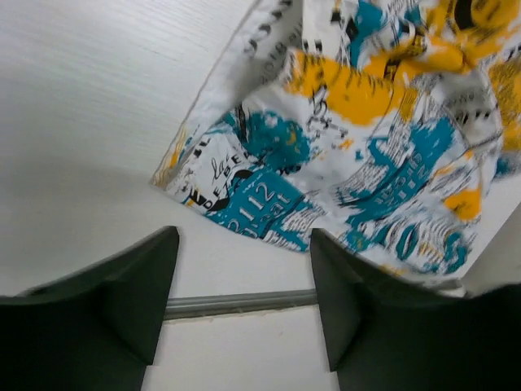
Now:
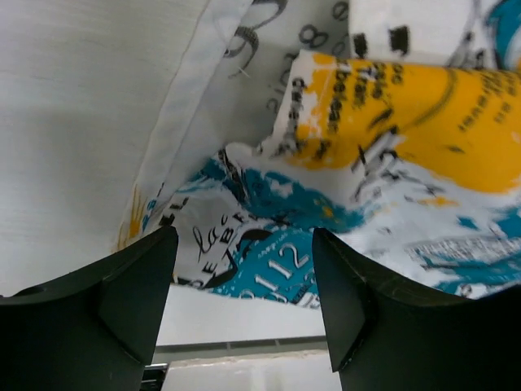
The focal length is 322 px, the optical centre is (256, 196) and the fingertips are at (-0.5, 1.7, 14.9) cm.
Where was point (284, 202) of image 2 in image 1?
[271, 132]
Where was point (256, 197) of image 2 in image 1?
[255, 131]
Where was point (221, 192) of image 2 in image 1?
[230, 135]
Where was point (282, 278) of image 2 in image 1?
[257, 209]
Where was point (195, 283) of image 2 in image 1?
[208, 204]
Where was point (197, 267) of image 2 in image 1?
[211, 189]
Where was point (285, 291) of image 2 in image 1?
[257, 224]
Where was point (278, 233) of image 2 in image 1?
[257, 172]
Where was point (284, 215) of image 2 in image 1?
[264, 155]
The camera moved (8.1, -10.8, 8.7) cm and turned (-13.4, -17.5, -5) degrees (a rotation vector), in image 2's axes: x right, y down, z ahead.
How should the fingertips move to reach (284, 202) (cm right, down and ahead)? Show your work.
In image 1: (271, 132)
Lens distortion: small
With the camera's turn undone = (271, 132) rotated by (13.4, 17.5, 5) degrees = (391, 47)
Shift in y = 47 - 202 = -155 px
Pixels from centre = 47 - 196 = -149 px
Depth = (focal length * move down - pixels from centre * move ahead) / shift = (322 * (-10.8) - (-149) * 8.7) / (-155) = (-3477.6 - (-1296.3)) / (-155) = -2181.3 / (-155) = 14.1 cm
Right of the camera = (x - centre x) * depth / focal length = (284 - 256) * 14.1 / 322 = 1.2 cm
Down from the camera = (y - centre y) * depth / focal length = (202 - 196) * 14.1 / 322 = 0.3 cm
From the fingertips = (right, down, depth) - fingertips = (1.2, 0.3, 14.1) - (-0.5, 1.7, 14.9) = (1.7, -1.4, -0.8) cm
Would the fingertips close on that exact spot? maybe
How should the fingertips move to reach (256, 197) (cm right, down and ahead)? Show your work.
In image 1: (255, 131)
Lens distortion: small
With the camera's turn undone = (255, 131) rotated by (13.4, 17.5, 5) degrees = (371, 46)
Shift in y = 46 - 197 = -151 px
Pixels from centre = 46 - 196 = -150 px
Depth = (focal length * move down - pixels from centre * move ahead) / shift = (322 * (-10.8) - (-150) * 8.7) / (-151) = (-3477.6 - (-1305)) / (-151) = -2172.6 / (-151) = 14.4 cm
Right of the camera = (x - centre x) * depth / focal length = (256 - 256) * 14.4 / 322 = 0.0 cm
Down from the camera = (y - centre y) * depth / focal length = (197 - 196) * 14.4 / 322 = 0.0 cm
From the fingertips = (right, down, depth) - fingertips = (0.0, 0.0, 14.4) - (-0.5, 1.7, 14.9) = (0.5, -1.7, -0.5) cm
Would the fingertips close on that exact spot? maybe
